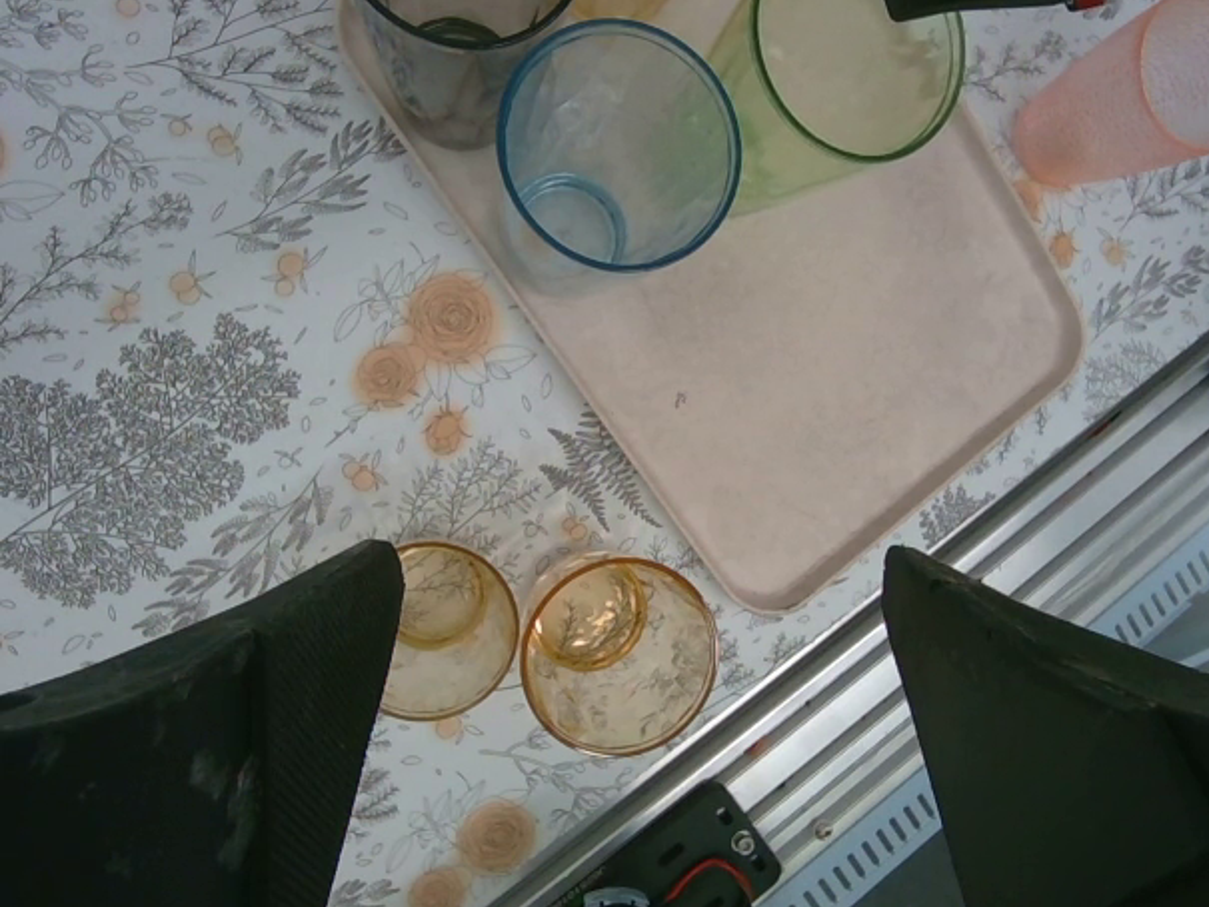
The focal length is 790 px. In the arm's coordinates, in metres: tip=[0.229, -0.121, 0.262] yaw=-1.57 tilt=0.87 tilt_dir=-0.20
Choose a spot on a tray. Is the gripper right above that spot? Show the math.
Tray: at (796, 380)
Spot straight below the gripper: (531, 487)
Offset right in the image ≈ 0.144 m
Offset up in the image ≈ 0.056 m
Image right, in the arm's axes = (cos(yaw), sin(yaw)) = (cos(-1.57), sin(-1.57)) = (0.001, -1.000)
Image up, in the arm's axes = (-sin(yaw), cos(yaw)) = (1.000, 0.001)
Move = offset right * image right + offset up * image up = 0.144 * (0.001, -1.000) + 0.056 * (1.000, 0.001) = (0.056, -0.144) m
Target = tip + move = (0.229, -0.121) + (0.056, -0.144) = (0.285, -0.265) m
Length of the move = sqrt(0.056^2 + (-0.144)^2) = 0.155 m
Lined up (within 0.02 m)? 0.155 >= 0.02, so no
